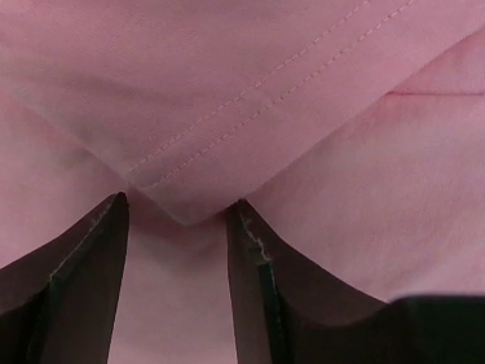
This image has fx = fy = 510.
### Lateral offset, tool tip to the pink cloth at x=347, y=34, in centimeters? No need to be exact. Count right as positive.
+4

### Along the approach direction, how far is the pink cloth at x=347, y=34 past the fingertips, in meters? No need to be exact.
0.02

